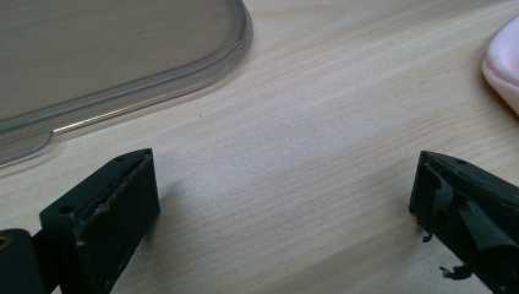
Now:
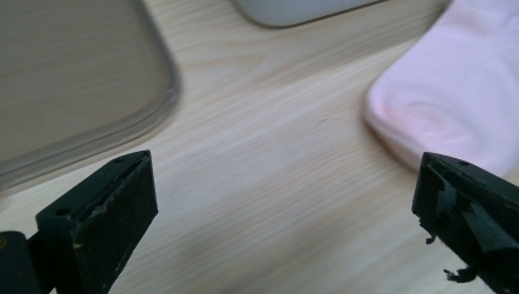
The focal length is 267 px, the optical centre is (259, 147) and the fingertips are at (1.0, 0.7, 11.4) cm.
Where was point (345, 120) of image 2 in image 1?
[457, 82]
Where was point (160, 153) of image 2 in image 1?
[227, 107]
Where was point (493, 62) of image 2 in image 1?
out of view
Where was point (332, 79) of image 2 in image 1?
[435, 34]
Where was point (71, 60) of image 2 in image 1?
[130, 5]
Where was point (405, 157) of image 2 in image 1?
out of view
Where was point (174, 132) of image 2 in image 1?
[243, 85]
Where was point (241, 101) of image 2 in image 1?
[322, 54]
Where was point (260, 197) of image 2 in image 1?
[349, 165]
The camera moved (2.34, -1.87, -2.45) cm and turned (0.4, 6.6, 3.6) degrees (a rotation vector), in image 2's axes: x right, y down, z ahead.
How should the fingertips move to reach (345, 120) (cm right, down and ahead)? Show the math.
In image 1: (457, 82)
Lens distortion: small
Without the rotation = (457, 82) rotated by (-0.4, -6.6, -3.6) degrees = (409, 78)
Shift in x = 409 - 345 = 64 px
Pixels from centre = 409 - 259 = 150 px
Depth = (focal length × move right - pixels from centre × move ahead) / shift = (267 × 2.34 - 150 × (-2.45)) / 64 = (624.78 - (-367.5)) / 64 = 992.28 / 64 = 15.5 cm
Right of the camera = (x - centre x) × depth / focal length = (345 - 259) × 15.5 / 267 = 5.0 cm
Down from the camera = (y - centre y) × depth / focal length = (120 - 147) × 15.5 / 267 = -1.6 cm
From the fingertips = (right, down, depth) - fingertips = (5.0, -1.6, 15.5) - (1.0, 0.7, 11.4) = (4.0, -2.3, 4.1) cm
Would closing now pinch that exact spot? no
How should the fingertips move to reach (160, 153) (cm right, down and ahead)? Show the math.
In image 1: (227, 107)
Lens distortion: small
Without the rotation = (227, 107) rotated by (-0.4, -6.6, -3.6) degrees = (193, 111)
Shift in y = 111 - 153 = -42 px
Pixels from centre = 111 - 147 = -36 px
Depth = (focal length × move down - pixels from centre × move ahead) / shift = (267 × (-1.87) - (-36) × (-2.45)) / (-42) = (-499.29 - 88.2) / (-42) = -587.49 / (-42) = 14.0 cm
Right of the camera = (x - centre x) × depth / focal length = (160 - 259) × 14.0 / 267 = -5.2 cm
Down from the camera = (y - centre y) × depth / focal length = (153 - 147) × 14.0 / 267 = 0.3 cm
From the fingertips = (right, down, depth) - fingertips = (-5.2, 0.3, 14.0) - (1.0, 0.7, 11.4) = (-6.2, -0.4, 2.6) cm
Would closing now pinch that exact spot? no
